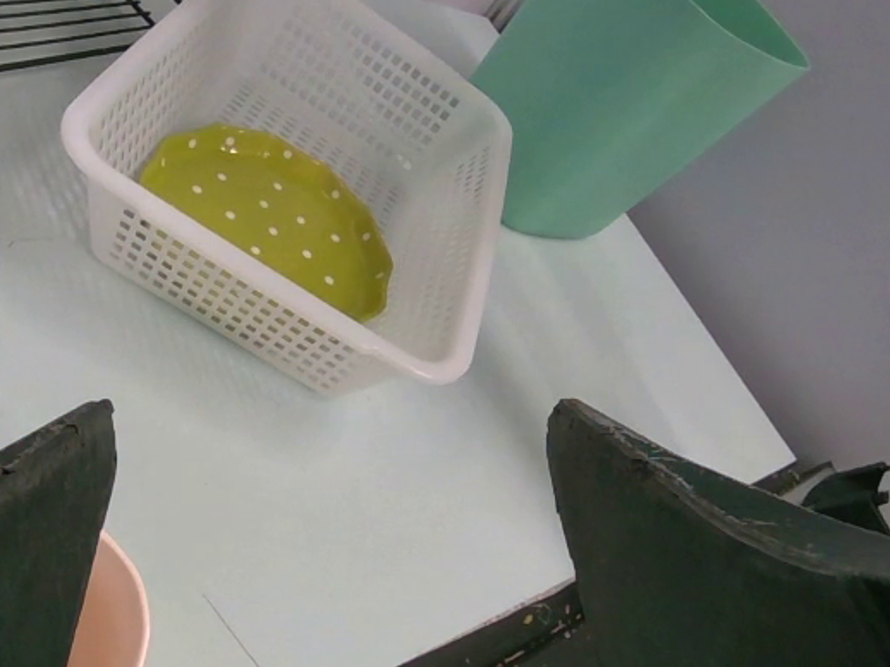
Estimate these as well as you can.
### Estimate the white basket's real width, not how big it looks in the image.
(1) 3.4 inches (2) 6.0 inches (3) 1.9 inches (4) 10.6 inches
4

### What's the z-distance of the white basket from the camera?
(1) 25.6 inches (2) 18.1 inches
1

